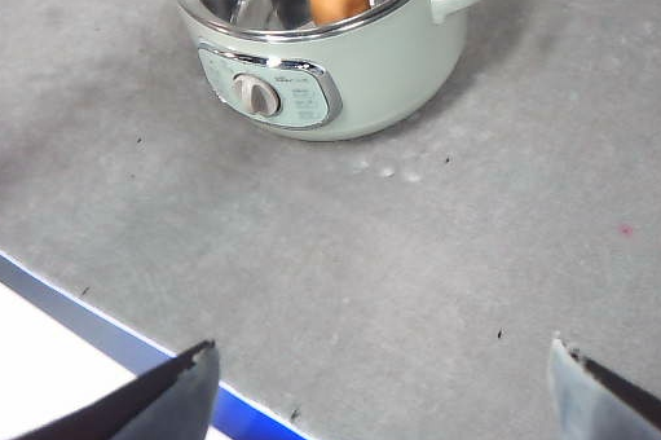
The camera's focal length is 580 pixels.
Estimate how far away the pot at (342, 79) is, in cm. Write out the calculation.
Physical size ≈ 22.3 cm
Opposite edges: (193, 37), (465, 37)
Size in pixels = 465 - 193 = 272 px
Distance from the camera = focal length · physical size / size in pixels = 580 · 22.3 / 272 = 47.6 cm
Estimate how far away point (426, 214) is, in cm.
49.0
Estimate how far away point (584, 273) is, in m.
0.448
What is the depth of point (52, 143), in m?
0.575
